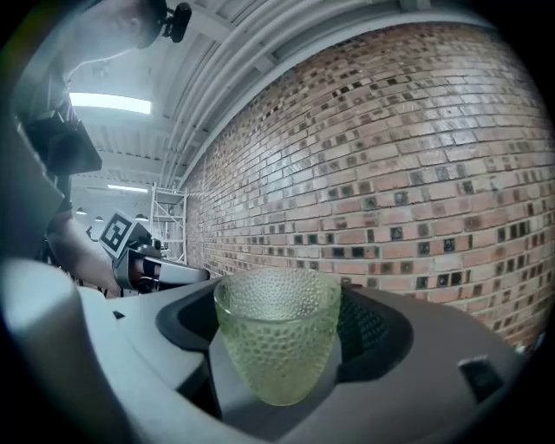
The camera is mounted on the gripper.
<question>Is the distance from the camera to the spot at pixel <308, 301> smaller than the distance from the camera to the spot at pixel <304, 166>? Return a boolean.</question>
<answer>True</answer>
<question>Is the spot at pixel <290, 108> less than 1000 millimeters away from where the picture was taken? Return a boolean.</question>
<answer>True</answer>
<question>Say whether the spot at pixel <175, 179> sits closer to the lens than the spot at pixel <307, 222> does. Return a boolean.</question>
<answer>False</answer>
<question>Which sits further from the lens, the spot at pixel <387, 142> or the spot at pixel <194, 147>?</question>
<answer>The spot at pixel <194, 147>.</answer>
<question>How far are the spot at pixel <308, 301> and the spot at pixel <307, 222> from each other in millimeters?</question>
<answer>517 millimeters.</answer>
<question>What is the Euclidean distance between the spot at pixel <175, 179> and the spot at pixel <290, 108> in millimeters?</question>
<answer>3578 millimeters.</answer>
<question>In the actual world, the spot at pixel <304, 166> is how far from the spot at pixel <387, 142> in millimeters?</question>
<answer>376 millimeters.</answer>
